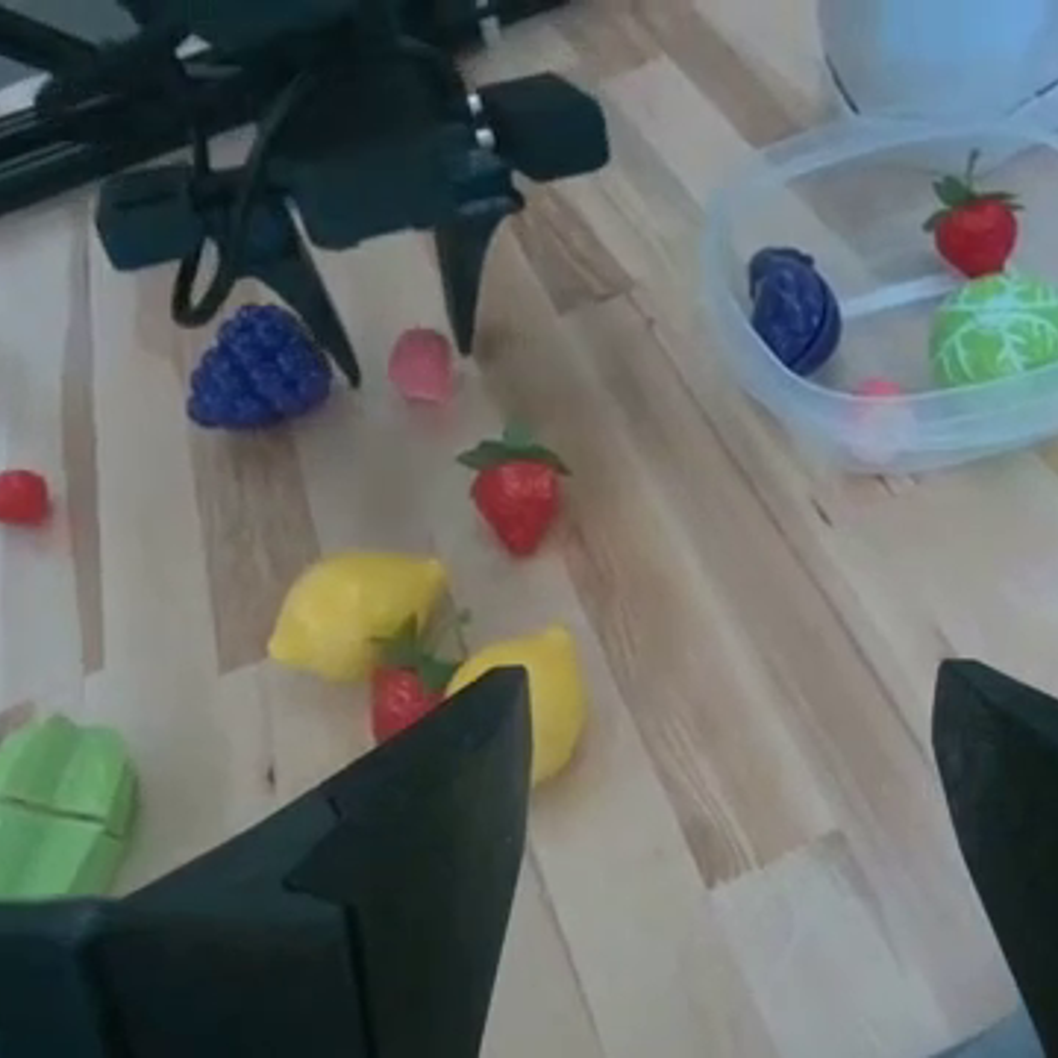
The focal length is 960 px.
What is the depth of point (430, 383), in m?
0.415
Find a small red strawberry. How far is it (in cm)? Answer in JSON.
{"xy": [518, 468], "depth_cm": 35.3}
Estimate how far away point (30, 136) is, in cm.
59.9
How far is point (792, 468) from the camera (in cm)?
36.8
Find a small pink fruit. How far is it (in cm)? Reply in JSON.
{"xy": [421, 371], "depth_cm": 41.3}
